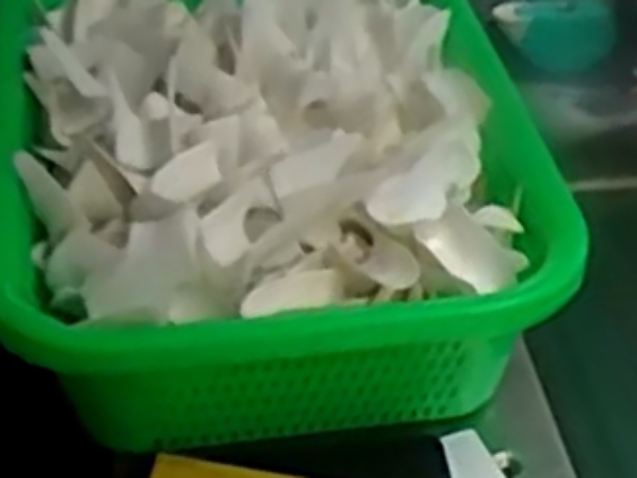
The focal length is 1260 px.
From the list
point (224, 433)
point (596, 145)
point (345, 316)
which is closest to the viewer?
point (345, 316)

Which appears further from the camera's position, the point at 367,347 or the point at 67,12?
the point at 67,12

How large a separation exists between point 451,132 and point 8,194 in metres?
0.232

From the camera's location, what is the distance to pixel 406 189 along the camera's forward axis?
651 mm

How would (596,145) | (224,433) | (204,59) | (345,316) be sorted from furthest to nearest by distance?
(596,145) → (204,59) → (224,433) → (345,316)

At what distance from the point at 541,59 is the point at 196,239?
1.460 ft

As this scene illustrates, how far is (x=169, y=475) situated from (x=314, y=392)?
0.080 meters

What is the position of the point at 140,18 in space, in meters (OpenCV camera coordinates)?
(-0.107, -0.132, 0.771)

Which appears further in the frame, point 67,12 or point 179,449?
point 67,12

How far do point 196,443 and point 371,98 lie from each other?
8.40 inches

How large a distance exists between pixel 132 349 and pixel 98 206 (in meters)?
0.120

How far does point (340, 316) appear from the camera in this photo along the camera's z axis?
1.858 feet

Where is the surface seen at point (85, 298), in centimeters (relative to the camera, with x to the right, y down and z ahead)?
(-11.0, 2.8, 60.0)

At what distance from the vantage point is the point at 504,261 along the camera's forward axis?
624mm

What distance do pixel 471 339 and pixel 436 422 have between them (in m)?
0.080

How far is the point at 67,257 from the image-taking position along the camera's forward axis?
1.983 feet

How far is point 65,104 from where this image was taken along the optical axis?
72.1 cm

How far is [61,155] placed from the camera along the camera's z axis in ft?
2.170

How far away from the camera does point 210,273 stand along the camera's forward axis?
59.1cm

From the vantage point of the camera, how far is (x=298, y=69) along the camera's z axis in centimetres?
70.3

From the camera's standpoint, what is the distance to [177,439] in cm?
62.3

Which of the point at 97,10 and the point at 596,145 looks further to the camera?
the point at 596,145

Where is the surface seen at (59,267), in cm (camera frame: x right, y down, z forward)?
(-12.2, 1.4, 60.3)
